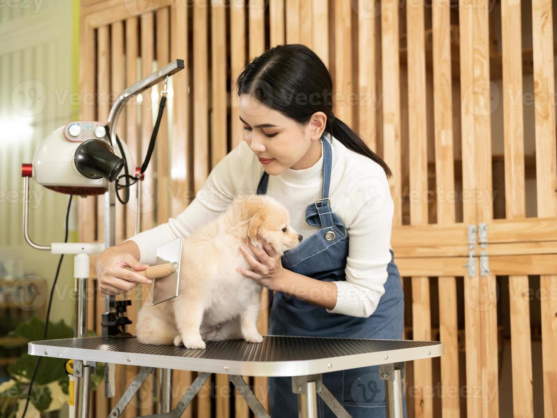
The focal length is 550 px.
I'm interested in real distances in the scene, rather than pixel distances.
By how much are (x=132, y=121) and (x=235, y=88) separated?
114 cm

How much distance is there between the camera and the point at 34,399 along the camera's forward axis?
8.64 ft

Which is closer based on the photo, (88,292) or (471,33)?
(471,33)

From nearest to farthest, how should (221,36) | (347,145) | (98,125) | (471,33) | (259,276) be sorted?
(259,276) < (347,145) < (98,125) < (471,33) < (221,36)

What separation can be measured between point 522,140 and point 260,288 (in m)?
1.38

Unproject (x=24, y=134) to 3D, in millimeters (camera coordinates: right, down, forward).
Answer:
(-1532, -450, 3361)

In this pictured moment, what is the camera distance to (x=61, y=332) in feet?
9.40

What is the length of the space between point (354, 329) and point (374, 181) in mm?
396

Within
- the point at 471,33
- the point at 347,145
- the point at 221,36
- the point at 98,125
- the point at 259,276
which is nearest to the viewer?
the point at 259,276

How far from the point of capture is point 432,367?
3151mm

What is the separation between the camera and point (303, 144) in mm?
1388

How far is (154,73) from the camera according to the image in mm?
1577

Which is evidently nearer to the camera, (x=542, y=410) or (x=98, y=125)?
(x=98, y=125)

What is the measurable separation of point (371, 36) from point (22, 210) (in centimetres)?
226

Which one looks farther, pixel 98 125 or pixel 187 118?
pixel 187 118

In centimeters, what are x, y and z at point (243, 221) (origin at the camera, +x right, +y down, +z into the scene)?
(-8, 3, 130)

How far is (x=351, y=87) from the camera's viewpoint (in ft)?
8.34

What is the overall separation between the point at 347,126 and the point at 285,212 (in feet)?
1.31

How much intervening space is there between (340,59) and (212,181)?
1.19 meters

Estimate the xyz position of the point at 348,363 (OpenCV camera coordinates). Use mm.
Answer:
(131, 290, 1035)

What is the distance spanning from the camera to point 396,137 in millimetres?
2416

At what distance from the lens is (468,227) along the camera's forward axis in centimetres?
219

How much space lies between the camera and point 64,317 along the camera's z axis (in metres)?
3.35
